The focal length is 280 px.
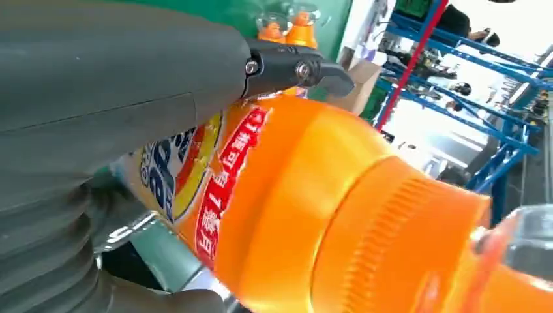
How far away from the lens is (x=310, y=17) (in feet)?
1.795

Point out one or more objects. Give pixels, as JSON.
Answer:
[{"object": "bottle", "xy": [313, 215]}]

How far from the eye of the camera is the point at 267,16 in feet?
1.571

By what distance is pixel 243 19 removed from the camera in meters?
0.446
